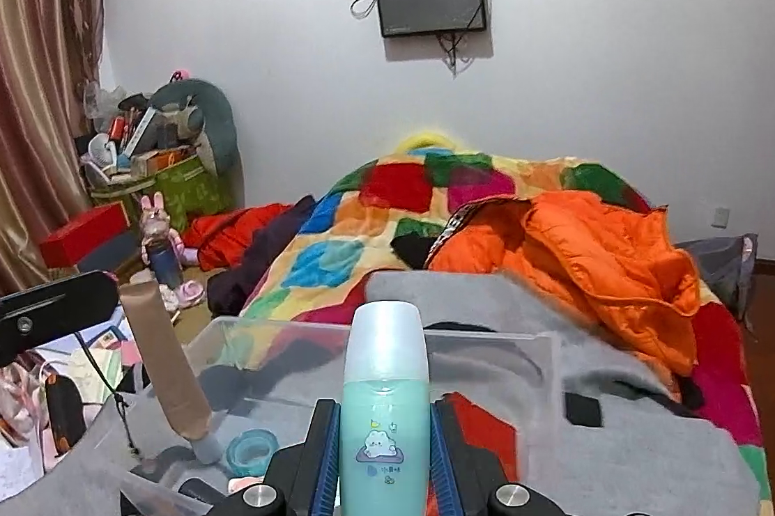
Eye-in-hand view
**If the photo were cut vertically halfway between the beige tube and the frosted cap at (387, 343), would the beige tube be on the left or right piece? Answer in JSON.**
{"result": "left"}

**Imagine showing someone this image flipped left-to-right; which object would they see farther left, the beige tube or the frosted cap at (387, 343)? Answer in JSON.**
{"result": "the frosted cap"}

**Suppose the frosted cap at (387, 343) and the beige tube were shifted, keeping their distances from the camera, so it looked straight through both. Which would be at the back, the beige tube or the frosted cap at (387, 343)? Answer in JSON.**
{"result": "the beige tube"}

